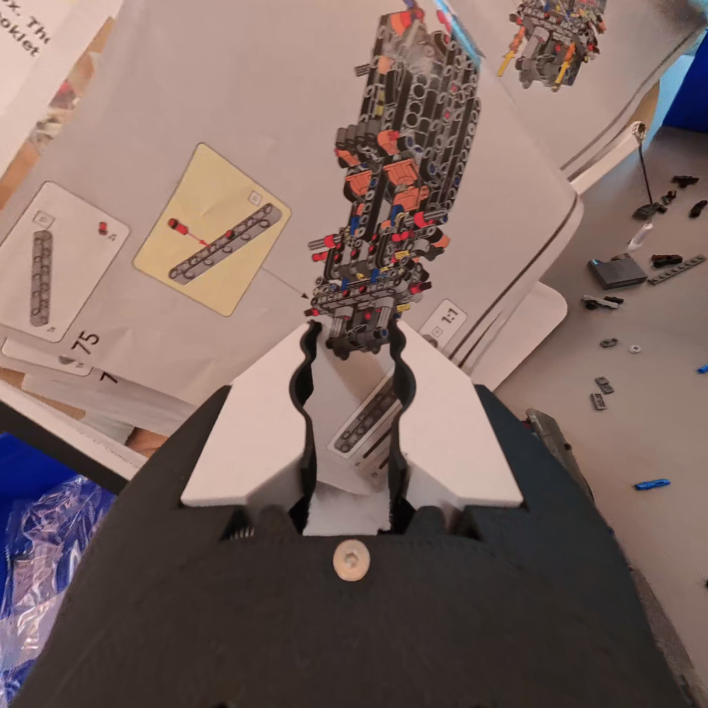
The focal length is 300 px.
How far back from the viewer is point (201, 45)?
0.368 ft

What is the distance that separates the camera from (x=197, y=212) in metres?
0.12

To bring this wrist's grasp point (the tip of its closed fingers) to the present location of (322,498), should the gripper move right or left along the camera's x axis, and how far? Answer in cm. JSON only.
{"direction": "left", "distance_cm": 3.2}

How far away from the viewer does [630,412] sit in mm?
275

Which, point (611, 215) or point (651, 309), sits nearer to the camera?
point (651, 309)

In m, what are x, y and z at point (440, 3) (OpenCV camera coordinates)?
(0.037, -0.150, 0.127)

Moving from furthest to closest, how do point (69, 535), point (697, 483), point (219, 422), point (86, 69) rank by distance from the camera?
point (69, 535) > point (697, 483) > point (86, 69) > point (219, 422)

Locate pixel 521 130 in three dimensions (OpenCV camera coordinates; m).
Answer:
(0.080, -0.107, 0.142)

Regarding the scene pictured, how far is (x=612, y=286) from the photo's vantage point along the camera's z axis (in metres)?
0.33

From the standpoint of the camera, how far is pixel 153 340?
13.2 centimetres

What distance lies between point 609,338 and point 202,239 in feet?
1.25

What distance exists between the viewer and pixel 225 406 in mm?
85

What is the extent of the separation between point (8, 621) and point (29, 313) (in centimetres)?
34.7

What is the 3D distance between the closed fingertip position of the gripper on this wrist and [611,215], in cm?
43.0

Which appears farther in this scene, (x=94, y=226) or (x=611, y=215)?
(x=611, y=215)

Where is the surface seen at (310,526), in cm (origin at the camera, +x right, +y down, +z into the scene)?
(-4.2, 16.6, 28.7)

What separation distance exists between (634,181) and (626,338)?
249mm

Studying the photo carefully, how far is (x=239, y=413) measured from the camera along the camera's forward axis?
82 millimetres

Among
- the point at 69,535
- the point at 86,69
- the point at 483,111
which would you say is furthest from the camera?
the point at 69,535

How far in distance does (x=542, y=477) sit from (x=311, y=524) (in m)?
0.27

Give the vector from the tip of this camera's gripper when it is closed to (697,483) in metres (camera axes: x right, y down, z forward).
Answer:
(0.280, 0.121, 0.090)

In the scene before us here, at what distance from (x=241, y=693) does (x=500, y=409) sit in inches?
3.03

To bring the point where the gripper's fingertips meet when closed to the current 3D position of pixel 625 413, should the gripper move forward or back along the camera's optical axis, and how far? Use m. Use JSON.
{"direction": "forward", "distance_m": 0.123}

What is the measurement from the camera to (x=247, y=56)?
114 mm

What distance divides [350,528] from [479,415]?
0.817 feet

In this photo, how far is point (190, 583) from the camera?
47 mm

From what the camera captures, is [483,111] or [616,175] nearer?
[483,111]
